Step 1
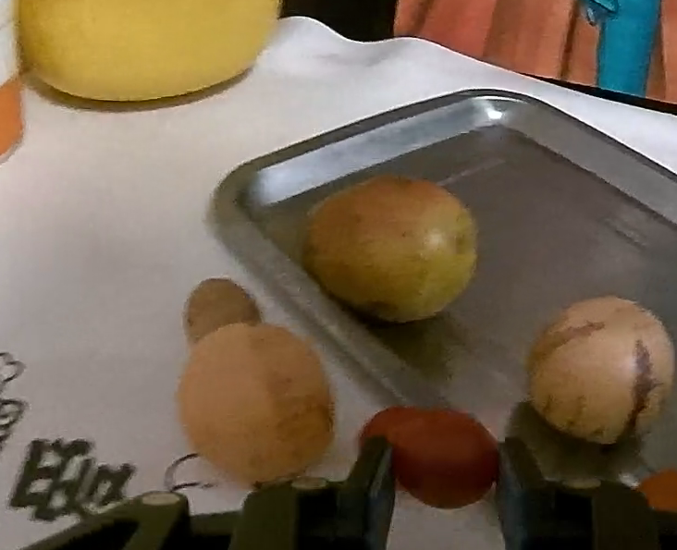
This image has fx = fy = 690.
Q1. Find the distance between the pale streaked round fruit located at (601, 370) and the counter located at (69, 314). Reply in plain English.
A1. roughly 7.5 inches

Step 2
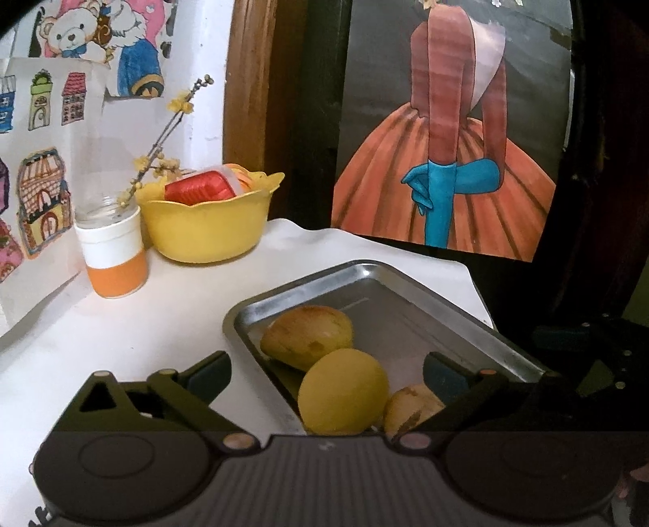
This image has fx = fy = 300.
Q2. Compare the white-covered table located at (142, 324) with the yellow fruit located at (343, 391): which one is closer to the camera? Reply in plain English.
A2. Should be the yellow fruit.

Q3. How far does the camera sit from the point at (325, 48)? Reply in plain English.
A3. Around 20.7 inches.

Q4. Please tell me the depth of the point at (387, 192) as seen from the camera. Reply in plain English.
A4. It's 27.0 inches away.

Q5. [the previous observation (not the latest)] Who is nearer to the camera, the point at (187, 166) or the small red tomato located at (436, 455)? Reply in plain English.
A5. I'd say the small red tomato located at (436, 455).

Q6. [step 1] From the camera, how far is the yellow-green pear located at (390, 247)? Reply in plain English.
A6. The camera is 8.8 inches from the yellow-green pear located at (390, 247).

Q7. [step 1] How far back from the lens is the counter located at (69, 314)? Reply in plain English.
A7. About 9.8 inches.

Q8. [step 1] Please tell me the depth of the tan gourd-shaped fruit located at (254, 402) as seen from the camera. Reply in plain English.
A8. Estimated at 7.0 inches.

